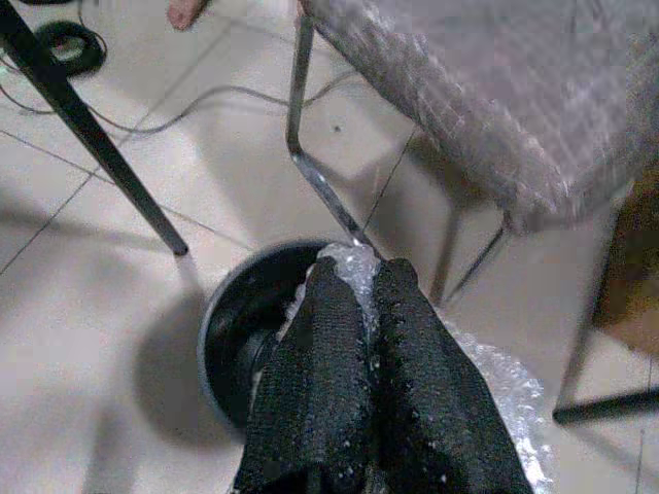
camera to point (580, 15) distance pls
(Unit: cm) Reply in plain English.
The distance between the camera and point (580, 15) comes out to 44.1 centimeters.
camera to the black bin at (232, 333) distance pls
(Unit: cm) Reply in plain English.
The distance between the camera and the black bin at (232, 333) comes out to 53.9 centimeters.
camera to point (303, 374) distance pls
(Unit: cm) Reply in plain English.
The distance between the camera and point (303, 374) comes out to 5.9 centimeters.
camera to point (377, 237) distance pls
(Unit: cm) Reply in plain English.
The distance between the camera and point (377, 237) comes out to 80.0 centimeters.
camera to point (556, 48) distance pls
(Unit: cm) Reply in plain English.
The distance between the camera and point (556, 48) comes out to 41.8 centimeters.
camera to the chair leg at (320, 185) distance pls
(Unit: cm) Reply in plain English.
The distance between the camera and the chair leg at (320, 185) comes out to 83.5 centimeters.
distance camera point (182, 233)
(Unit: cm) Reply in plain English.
From where the picture was taken, point (182, 233) is about 79.0 centimeters away.
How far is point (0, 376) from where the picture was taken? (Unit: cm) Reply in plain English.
The image puts point (0, 376) at a depth of 67.7 centimeters.
